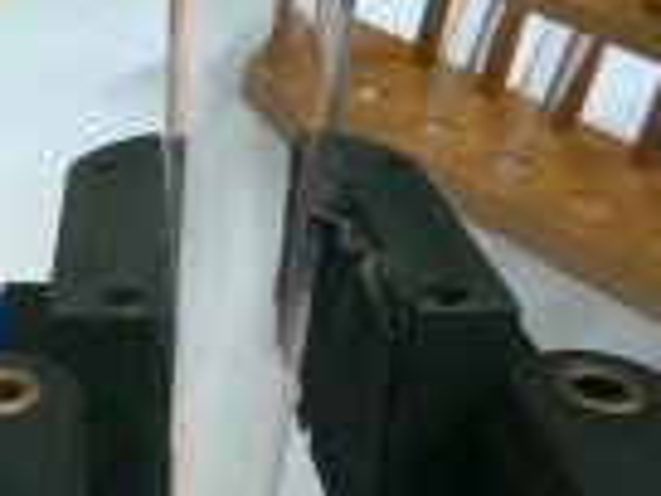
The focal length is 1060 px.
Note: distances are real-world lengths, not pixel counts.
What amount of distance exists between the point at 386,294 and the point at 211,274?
0.043 ft

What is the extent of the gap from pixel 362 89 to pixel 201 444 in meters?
0.32

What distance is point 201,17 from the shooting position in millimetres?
67

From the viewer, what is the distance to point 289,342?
0.283 ft

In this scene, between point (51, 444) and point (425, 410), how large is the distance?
0.03m

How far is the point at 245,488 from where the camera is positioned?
9.5cm

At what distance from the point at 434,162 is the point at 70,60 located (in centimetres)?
15.1

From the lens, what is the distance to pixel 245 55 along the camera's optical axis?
2.69 inches

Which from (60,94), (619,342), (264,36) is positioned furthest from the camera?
(60,94)

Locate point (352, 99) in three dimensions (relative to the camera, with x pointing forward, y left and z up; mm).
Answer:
(391, -6, 54)

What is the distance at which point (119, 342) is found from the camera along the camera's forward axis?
7.7 centimetres

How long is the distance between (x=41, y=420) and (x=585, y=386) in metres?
0.04

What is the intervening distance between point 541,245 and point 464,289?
0.933 ft

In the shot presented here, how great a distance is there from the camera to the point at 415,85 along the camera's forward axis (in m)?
0.41

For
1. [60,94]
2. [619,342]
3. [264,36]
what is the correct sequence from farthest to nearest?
[60,94], [619,342], [264,36]

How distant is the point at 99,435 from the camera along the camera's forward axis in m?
0.08

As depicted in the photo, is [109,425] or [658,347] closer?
[109,425]

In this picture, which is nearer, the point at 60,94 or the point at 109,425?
the point at 109,425

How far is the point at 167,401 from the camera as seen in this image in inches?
3.27

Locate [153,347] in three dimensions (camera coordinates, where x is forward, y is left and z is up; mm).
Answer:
(78, 13, -7)

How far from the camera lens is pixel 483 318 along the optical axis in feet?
0.26

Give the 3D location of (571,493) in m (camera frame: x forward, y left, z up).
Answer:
(0.067, -0.014, -0.014)
